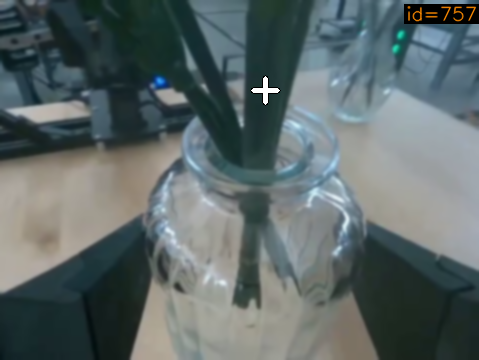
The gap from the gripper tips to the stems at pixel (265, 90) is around 0.058 metres.
